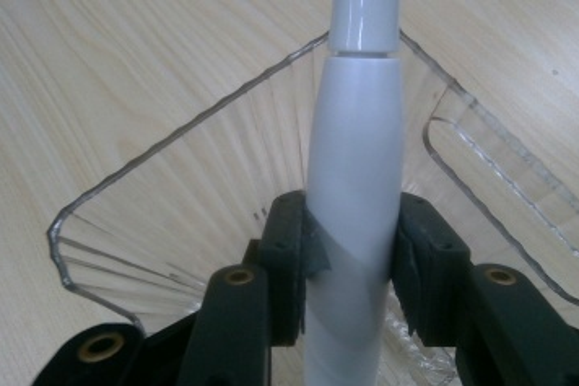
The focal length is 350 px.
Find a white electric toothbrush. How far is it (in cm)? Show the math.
Location: (355, 158)
Endpoints: (306, 193), (399, 197)
Apparent size = √((399 − 306)² + (197 − 193)²) = 93 px
True size ≈ 2.3 cm
Distance from the camera = focal length × true size / apparent size = 350 × 2.3 / 93 = 8.7 cm
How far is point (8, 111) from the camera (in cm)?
20.7
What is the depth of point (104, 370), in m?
0.05
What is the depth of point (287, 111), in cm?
21.0
